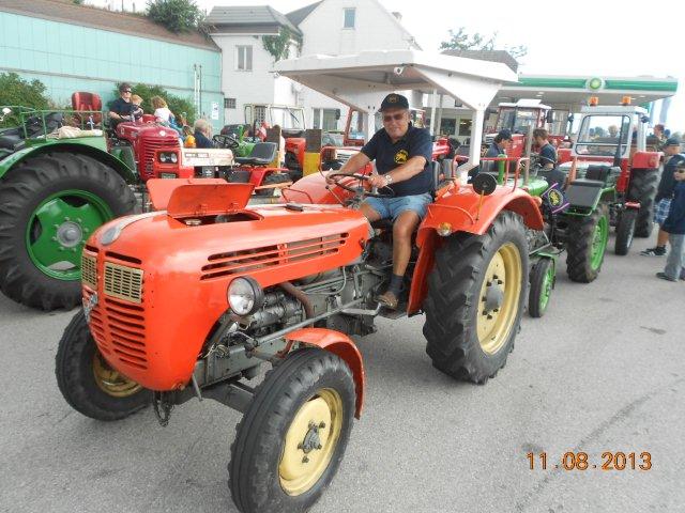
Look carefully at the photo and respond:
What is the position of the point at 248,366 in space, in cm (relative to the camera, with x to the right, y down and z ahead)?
(-43, 51, 232)

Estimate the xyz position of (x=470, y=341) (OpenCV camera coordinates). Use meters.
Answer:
(0.78, 0.52, 3.04)

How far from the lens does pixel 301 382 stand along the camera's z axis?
1.97m

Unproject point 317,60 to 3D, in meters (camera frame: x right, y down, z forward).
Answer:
(-0.17, -1.32, 3.37)

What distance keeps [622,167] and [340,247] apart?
642 centimetres

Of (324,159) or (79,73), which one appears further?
(79,73)

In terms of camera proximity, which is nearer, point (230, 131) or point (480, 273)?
point (480, 273)

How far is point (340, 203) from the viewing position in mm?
3303

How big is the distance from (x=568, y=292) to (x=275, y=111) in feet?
32.6

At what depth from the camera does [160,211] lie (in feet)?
8.41

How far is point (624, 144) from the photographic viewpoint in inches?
299

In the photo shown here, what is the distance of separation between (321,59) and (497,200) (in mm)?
1491

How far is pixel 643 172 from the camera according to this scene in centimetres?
758

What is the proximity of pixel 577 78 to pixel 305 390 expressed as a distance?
1716cm

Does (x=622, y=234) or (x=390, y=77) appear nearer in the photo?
(x=390, y=77)

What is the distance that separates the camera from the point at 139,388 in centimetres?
273

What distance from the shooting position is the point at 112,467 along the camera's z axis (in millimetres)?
2352

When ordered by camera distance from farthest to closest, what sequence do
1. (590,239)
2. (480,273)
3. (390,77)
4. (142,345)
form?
(590,239) → (390,77) → (480,273) → (142,345)

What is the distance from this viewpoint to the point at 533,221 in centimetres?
397

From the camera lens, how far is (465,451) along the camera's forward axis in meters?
2.59

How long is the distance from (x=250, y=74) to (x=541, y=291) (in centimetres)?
2556

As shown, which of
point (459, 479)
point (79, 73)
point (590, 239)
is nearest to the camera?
point (459, 479)

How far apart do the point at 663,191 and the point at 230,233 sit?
7.27 metres
